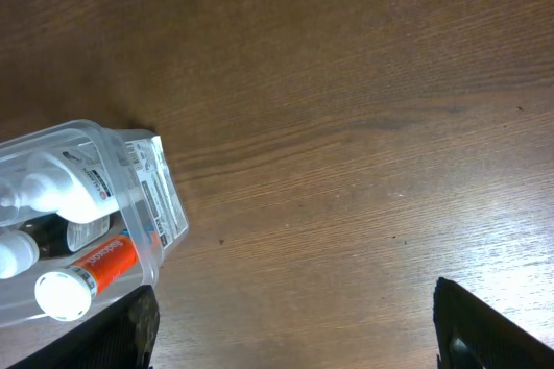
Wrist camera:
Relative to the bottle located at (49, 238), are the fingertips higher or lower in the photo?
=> In the photo, the fingertips appear lower than the bottle located at (49, 238).
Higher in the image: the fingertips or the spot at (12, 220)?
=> The spot at (12, 220) is higher in the image.
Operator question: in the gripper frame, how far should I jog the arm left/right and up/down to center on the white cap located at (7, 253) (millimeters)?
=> It's 189 millimetres to the left and 71 millimetres down in the gripper's frame.
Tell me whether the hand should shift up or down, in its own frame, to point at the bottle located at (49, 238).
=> To aim directly at the bottle located at (49, 238), the end effector must shift, in its own frame, down.
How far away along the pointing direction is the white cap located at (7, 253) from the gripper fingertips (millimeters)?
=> Close to 115 millimetres.
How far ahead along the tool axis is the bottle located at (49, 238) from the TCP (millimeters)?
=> The bottle located at (49, 238): 148 millimetres.
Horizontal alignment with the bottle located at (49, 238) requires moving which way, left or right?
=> Left, I think.
